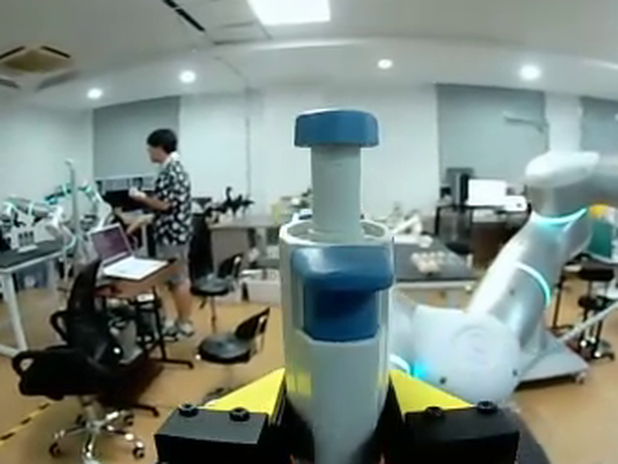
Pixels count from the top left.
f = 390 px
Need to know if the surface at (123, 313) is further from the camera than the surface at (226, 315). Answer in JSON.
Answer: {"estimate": false}
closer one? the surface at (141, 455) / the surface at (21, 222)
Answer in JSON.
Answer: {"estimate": "surface at (141, 455)"}
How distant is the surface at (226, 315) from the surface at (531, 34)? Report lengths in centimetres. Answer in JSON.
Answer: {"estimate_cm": 393}
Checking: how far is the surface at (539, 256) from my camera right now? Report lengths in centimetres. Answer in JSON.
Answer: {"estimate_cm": 48}
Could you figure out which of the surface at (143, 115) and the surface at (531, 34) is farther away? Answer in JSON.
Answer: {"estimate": "surface at (143, 115)"}
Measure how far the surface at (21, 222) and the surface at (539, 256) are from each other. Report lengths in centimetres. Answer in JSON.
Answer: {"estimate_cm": 354}
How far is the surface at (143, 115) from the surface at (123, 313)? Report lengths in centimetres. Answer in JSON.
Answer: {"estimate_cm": 386}
